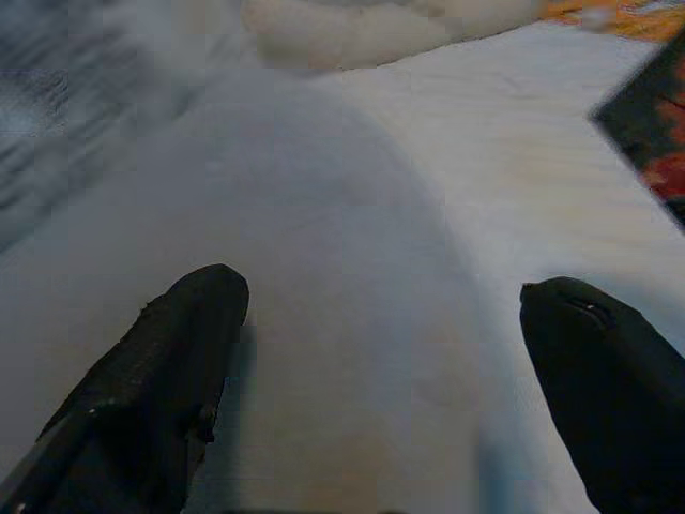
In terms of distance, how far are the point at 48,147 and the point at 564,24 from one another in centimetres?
107.8

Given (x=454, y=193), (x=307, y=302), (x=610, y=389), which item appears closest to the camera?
(x=610, y=389)

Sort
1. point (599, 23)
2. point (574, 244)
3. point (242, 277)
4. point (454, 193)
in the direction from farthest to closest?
point (599, 23)
point (454, 193)
point (574, 244)
point (242, 277)

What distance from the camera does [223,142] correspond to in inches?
9.03

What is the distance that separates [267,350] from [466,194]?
1.385 feet

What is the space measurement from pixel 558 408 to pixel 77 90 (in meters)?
0.297

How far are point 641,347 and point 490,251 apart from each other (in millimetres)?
362

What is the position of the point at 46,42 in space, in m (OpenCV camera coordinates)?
(-0.171, -0.124, 0.242)

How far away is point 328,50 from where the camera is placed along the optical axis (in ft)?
3.086

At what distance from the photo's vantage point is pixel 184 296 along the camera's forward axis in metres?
0.082

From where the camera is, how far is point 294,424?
0.125 meters

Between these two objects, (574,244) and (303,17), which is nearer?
(574,244)

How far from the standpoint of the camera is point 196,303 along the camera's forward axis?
3.16 inches

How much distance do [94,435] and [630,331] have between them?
8.4 cm

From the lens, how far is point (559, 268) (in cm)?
38.3

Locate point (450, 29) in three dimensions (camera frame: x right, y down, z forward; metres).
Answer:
(0.238, -0.537, 0.993)

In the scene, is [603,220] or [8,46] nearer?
[8,46]

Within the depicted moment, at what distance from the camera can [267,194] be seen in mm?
190

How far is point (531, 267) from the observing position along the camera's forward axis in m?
0.391

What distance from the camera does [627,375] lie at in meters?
0.068

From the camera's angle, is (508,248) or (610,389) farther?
(508,248)

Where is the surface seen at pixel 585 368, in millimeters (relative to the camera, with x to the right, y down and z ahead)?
(43, 19, 77)

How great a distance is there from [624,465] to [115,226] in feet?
0.555
